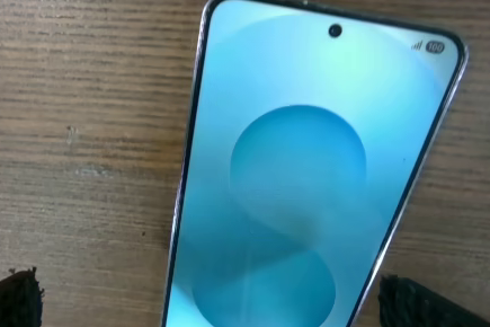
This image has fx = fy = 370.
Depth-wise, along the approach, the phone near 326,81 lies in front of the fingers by 3.1 cm.
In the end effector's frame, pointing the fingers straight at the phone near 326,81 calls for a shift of 3.1 cm right and 4.9 cm up.
